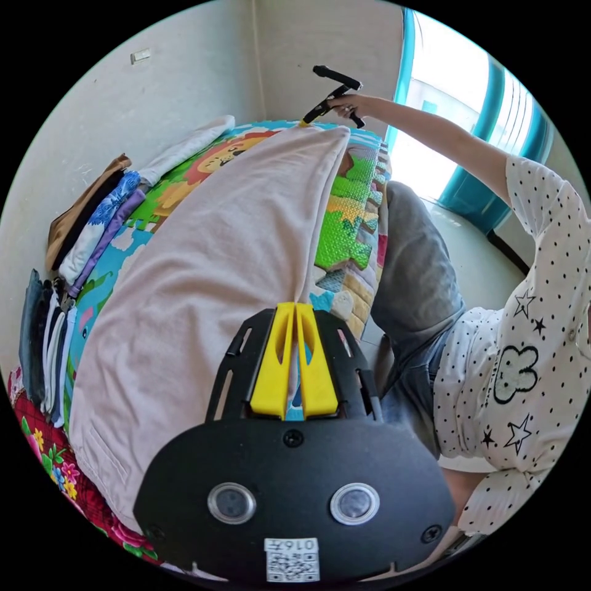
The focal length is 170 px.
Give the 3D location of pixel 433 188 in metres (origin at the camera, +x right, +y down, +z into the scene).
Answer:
(1.488, -1.215, 1.283)

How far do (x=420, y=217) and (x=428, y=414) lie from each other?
18.58 inches

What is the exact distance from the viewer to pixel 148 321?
208 mm

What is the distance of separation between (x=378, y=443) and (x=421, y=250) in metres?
0.442

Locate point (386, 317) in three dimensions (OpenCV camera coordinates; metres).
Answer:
(0.260, 0.049, 0.460)

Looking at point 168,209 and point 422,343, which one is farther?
point 422,343

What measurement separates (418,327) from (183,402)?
530mm

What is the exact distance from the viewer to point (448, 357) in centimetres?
29.5

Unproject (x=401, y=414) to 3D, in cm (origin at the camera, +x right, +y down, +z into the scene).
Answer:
(25.8, 27.8, 32.4)

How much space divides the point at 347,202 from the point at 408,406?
0.487m

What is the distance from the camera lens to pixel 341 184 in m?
0.305

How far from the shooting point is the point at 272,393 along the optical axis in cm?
6.6

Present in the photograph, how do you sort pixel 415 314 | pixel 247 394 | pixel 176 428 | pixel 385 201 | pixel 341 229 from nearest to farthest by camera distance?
pixel 247 394, pixel 176 428, pixel 341 229, pixel 385 201, pixel 415 314

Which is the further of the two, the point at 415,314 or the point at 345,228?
the point at 415,314

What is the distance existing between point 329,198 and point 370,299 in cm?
19.8

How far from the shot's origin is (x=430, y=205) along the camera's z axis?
51.16 inches

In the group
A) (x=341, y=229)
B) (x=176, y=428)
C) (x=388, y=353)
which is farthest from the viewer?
(x=388, y=353)

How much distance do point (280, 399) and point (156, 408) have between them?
9.52 inches

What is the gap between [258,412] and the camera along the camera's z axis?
0.060 metres

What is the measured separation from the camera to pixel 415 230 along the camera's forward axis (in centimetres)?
34.0

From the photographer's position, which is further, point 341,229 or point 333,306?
point 341,229

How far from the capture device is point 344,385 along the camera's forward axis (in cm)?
6.7

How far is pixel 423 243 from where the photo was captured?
34.0cm
